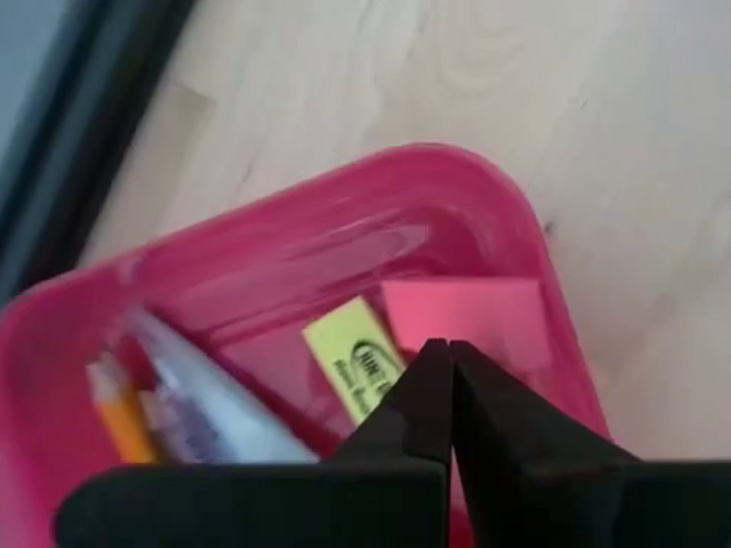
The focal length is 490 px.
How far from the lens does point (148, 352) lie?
14.9 centimetres

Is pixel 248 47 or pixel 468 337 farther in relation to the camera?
pixel 248 47

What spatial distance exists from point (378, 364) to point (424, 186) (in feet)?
0.17

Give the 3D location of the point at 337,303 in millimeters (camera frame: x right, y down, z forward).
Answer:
(-8, 9, 144)

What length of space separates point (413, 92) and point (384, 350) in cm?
7.3

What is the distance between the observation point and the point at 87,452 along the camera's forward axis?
14.2 cm

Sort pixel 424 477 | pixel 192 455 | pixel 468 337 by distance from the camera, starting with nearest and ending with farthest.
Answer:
pixel 424 477 < pixel 468 337 < pixel 192 455

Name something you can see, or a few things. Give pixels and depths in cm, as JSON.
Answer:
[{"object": "yellow eraser", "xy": [358, 361], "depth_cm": 13.8}, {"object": "orange pencil", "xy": [121, 419], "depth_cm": 14.5}]

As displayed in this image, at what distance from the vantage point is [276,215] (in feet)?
0.45

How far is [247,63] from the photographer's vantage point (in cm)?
14.9

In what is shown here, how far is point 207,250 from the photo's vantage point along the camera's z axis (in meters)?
0.14

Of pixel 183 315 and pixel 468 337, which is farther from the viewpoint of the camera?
pixel 183 315

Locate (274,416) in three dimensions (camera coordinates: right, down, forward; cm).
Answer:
(-2.6, 4.2, 14.7)

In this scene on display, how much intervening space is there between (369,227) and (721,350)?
10.1cm

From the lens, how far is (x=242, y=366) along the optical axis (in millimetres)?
152

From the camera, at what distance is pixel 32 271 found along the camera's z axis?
0.486ft

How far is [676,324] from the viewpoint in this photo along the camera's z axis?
0.412ft

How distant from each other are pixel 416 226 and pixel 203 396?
77 mm
